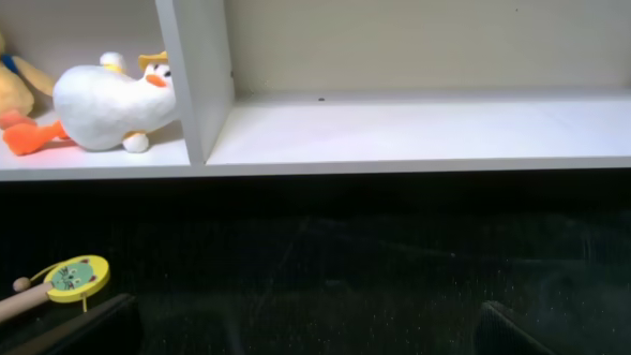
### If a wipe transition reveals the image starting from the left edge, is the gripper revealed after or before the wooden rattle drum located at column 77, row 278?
After.

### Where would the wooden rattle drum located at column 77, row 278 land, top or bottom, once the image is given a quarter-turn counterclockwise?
Bottom.

